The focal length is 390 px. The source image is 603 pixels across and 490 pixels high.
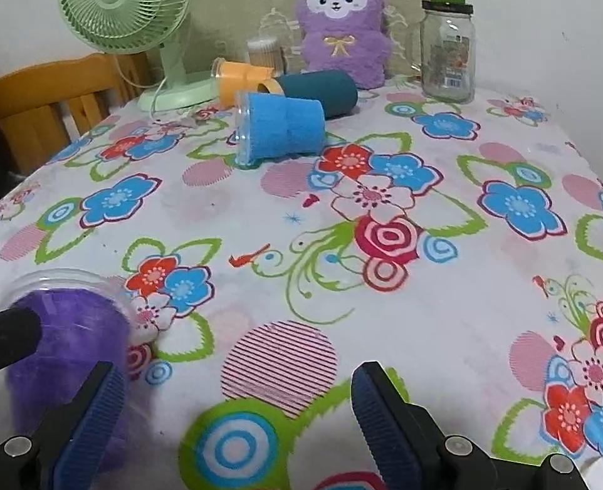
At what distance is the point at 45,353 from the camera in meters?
0.128

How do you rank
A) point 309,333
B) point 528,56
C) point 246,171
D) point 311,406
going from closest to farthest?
point 311,406 → point 309,333 → point 246,171 → point 528,56

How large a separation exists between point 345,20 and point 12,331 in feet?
1.834

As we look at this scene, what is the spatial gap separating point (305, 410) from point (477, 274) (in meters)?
0.140

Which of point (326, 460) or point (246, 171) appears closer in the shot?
point (326, 460)

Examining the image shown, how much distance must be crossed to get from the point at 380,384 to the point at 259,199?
0.236 metres

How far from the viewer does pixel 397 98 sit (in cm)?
50.3

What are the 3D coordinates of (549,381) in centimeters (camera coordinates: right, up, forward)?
(13.6, -6.8, 16.5)

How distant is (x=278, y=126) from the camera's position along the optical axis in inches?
13.25

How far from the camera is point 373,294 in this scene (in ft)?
0.738

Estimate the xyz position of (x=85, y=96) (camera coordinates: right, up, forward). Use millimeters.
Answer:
(-474, 348, 729)

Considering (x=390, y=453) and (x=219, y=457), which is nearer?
(x=390, y=453)

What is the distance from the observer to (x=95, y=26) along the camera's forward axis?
444mm

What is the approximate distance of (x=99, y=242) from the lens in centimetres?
29.1

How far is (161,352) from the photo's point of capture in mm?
200

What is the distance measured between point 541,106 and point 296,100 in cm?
41.9

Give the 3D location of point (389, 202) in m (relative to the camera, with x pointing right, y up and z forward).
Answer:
(0.070, 0.034, 0.300)

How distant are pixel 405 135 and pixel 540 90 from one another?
1.280 ft

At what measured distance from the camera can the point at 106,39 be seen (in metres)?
0.468

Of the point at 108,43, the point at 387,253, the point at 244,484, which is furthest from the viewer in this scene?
the point at 108,43

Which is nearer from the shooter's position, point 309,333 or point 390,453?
point 390,453

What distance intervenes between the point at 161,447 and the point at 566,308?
9.68 inches

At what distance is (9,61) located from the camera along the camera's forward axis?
0.717 meters
